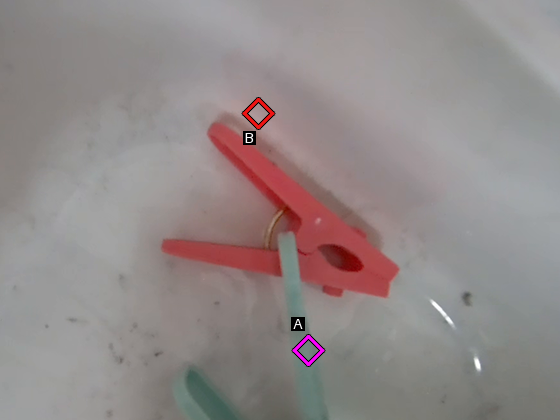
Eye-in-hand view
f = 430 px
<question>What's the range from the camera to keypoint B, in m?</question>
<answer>approx. 0.109m</answer>
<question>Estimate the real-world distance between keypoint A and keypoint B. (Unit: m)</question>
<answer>approx. 0.056m</answer>
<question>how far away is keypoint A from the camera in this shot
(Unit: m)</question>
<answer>approx. 0.105m</answer>
